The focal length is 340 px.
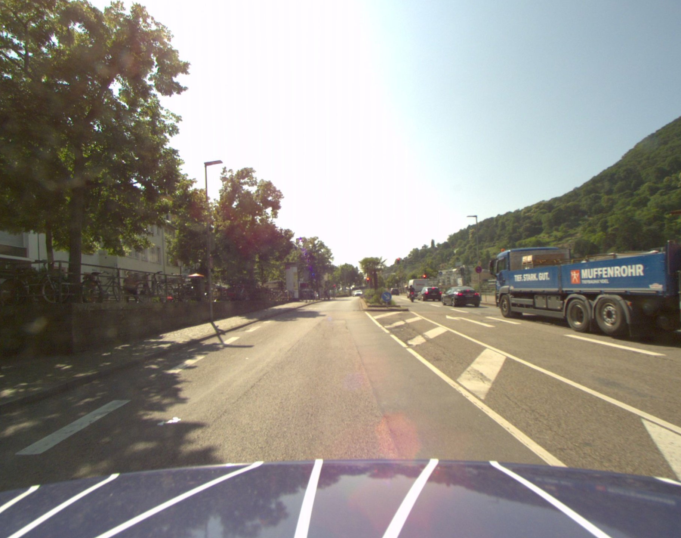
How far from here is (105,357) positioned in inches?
302

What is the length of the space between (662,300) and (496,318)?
8898mm

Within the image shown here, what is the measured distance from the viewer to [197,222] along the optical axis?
1244cm

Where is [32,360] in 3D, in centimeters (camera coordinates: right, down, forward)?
(-719, 213, 736)

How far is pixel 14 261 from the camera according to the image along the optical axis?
19.6 metres

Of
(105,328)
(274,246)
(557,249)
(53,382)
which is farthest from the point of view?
(274,246)

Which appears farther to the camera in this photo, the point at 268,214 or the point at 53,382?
the point at 268,214

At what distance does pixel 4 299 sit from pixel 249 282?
656 inches

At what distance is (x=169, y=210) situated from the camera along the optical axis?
42.4 feet

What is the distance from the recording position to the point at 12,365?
6.93 metres

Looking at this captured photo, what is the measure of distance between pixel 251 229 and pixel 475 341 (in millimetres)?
17257

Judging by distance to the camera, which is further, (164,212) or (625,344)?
(164,212)

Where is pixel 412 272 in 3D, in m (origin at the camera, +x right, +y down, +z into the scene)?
(15.04, 0.94, 74.33)

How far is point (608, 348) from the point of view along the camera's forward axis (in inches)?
345

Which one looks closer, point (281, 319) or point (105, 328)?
point (105, 328)

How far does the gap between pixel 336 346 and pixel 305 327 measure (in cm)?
438

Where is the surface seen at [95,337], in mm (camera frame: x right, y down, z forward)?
(-6242, 1731, 8173)

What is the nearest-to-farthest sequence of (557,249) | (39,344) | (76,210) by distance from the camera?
(39,344)
(76,210)
(557,249)

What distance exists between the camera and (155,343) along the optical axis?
9.42 m

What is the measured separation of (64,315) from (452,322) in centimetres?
1341

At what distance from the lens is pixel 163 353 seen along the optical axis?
8.01 m

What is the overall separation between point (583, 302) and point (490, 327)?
3400 millimetres

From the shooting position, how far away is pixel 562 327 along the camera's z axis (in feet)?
41.4
